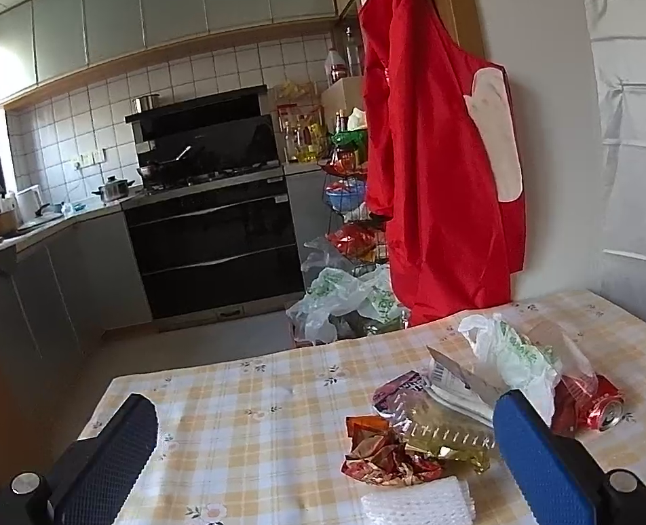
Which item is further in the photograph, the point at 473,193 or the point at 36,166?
the point at 36,166

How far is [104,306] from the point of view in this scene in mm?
2168

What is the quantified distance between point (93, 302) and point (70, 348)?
0.41 meters

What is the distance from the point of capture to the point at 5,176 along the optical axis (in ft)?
7.19

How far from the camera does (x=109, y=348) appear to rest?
6.893 ft

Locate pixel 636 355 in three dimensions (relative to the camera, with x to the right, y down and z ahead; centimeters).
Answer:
(60.3, 17.2, 62.1)

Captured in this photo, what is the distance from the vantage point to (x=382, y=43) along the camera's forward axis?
0.81m

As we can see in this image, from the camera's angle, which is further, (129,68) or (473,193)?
(129,68)

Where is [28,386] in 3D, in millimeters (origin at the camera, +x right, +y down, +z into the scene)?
(-1169, 480, 1300)

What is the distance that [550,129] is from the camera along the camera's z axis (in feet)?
2.71

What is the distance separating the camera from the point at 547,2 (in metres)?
0.74

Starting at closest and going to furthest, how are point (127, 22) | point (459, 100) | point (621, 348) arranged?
point (621, 348) → point (459, 100) → point (127, 22)

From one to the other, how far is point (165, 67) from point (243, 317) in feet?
5.55

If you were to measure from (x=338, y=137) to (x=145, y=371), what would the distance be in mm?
1388

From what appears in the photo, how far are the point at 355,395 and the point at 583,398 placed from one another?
0.39 metres

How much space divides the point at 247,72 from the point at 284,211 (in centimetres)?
103.6

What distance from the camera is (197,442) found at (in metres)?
0.63

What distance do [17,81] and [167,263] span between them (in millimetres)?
1612

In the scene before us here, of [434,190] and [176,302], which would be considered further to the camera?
[176,302]

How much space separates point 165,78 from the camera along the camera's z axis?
94.48 inches

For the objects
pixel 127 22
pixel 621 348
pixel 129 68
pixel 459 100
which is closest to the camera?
pixel 621 348

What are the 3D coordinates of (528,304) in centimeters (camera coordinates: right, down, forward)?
(48.4, 9.7, 89.9)

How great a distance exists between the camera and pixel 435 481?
0.42 meters
